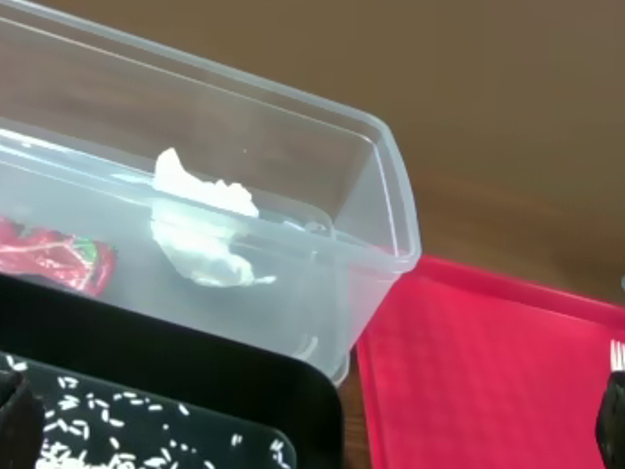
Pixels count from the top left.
gripper lateral delta to the black tray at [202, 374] (centimetres)	left: 6
tool tip to the black tray along axis (centimetres)	15
